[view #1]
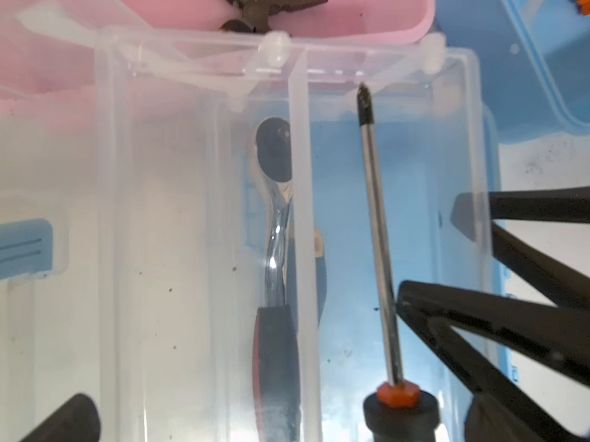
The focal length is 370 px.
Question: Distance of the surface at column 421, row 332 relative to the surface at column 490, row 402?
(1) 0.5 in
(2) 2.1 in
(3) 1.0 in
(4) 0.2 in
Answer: 2

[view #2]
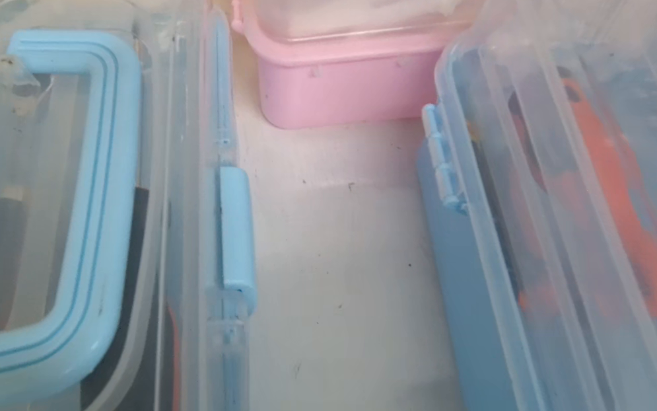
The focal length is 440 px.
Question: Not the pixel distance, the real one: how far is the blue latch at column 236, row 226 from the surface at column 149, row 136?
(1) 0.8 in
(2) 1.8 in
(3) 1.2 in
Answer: 2

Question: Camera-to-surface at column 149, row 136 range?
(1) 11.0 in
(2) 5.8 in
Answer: 2

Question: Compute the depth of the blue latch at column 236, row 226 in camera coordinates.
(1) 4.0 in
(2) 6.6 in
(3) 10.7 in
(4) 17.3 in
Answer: 2

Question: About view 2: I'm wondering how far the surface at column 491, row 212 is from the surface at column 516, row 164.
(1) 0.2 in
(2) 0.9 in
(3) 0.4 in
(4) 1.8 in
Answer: 2

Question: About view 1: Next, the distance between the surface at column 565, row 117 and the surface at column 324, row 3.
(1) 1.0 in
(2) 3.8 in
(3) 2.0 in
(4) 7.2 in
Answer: 4

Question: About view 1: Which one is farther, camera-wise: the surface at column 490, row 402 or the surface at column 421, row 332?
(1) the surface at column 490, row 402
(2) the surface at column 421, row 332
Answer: 2

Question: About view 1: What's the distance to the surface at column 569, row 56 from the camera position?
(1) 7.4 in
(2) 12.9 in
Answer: 2

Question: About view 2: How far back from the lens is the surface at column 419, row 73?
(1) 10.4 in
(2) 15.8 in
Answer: 1

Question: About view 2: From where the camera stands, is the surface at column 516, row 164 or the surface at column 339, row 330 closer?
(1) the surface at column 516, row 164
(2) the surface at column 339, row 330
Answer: 1

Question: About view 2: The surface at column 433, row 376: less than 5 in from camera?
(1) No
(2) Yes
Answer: 1

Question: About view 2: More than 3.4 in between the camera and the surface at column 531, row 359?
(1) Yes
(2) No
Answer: 1

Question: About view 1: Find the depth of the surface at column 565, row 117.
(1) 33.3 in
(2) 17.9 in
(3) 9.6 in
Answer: 3

